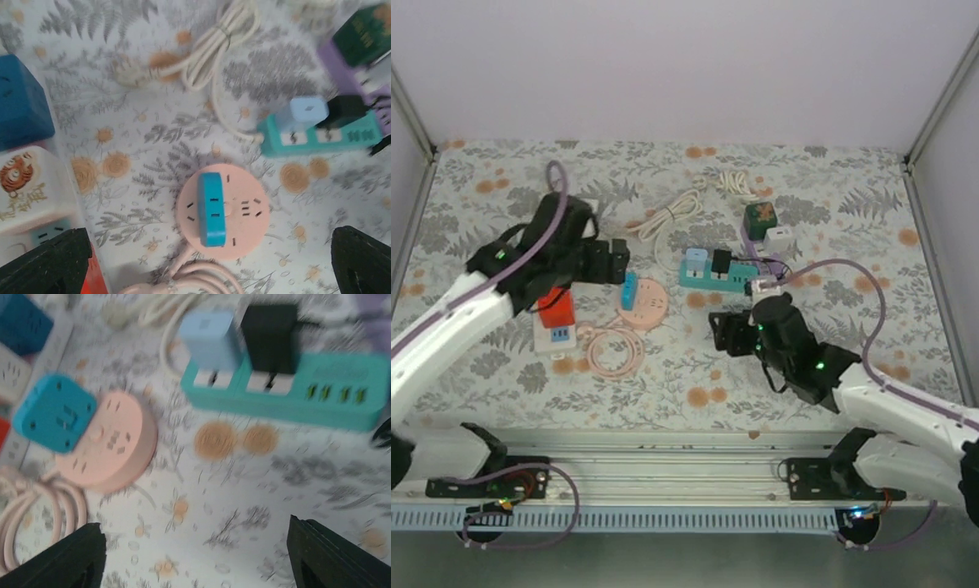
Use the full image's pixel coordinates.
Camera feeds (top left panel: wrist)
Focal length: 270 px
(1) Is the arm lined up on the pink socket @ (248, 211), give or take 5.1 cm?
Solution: no
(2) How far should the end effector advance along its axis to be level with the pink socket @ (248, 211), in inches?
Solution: Estimated 6.2 in.
